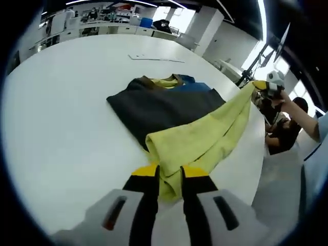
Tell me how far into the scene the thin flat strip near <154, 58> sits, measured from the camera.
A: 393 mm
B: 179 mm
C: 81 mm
A
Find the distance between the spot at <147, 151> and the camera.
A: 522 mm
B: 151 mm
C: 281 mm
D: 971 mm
B
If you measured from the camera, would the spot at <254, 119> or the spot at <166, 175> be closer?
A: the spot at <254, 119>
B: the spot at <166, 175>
B
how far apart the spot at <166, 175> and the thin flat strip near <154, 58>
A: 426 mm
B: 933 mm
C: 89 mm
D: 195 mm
A
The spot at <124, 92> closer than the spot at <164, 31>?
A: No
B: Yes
B
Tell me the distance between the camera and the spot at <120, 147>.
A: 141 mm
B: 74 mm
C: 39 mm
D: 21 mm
A
